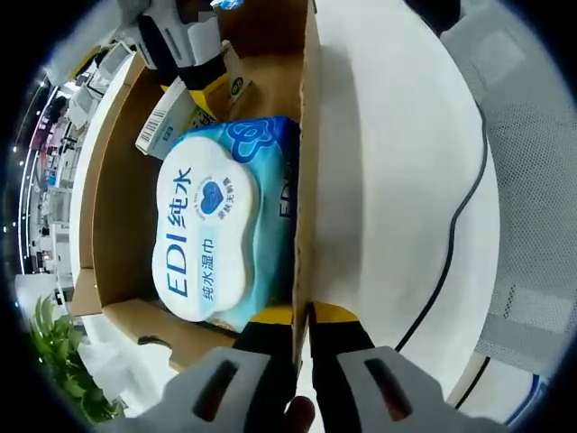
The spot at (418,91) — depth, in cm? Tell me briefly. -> Looking through the camera, the spot at (418,91) is about 12.7 cm away.
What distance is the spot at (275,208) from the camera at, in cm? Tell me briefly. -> The distance from the camera to the spot at (275,208) is 9.6 cm.
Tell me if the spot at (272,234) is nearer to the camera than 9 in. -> yes
